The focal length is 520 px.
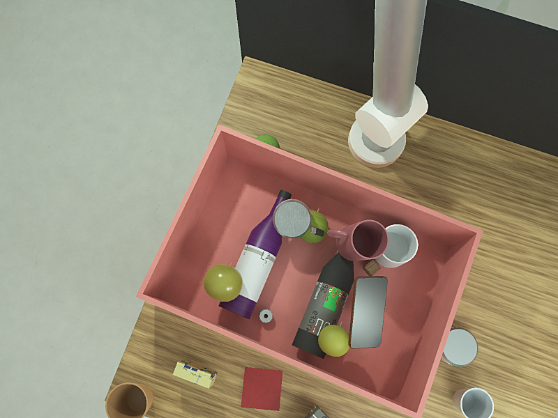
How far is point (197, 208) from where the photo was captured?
118.8 cm

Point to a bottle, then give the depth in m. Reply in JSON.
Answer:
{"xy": [257, 262], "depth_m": 1.136}

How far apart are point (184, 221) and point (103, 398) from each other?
1.242 m

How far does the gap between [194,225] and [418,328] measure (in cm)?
57.3

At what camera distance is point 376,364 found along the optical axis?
116.1cm

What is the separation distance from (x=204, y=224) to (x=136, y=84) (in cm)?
133.7

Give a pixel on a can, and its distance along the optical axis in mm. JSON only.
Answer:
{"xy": [460, 347], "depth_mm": 1140}

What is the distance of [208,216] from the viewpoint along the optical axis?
123.7 centimetres

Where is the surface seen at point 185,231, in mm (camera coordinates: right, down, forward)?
(-211, 51, 1166)

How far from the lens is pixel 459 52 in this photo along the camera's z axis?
103.1 cm

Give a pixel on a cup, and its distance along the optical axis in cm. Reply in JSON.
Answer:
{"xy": [128, 400], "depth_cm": 113.6}

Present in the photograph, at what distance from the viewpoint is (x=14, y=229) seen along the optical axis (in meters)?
2.169

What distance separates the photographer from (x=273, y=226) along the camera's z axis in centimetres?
116.7

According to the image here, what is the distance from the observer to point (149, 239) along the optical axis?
7.103 ft

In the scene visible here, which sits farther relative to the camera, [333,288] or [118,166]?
[118,166]

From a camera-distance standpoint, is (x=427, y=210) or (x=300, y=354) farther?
(x=300, y=354)

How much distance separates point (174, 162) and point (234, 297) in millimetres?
1283

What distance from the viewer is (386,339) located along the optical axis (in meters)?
1.174

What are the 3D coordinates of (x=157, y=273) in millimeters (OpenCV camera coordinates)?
(-253, 134, 1072)

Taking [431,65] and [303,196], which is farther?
[303,196]
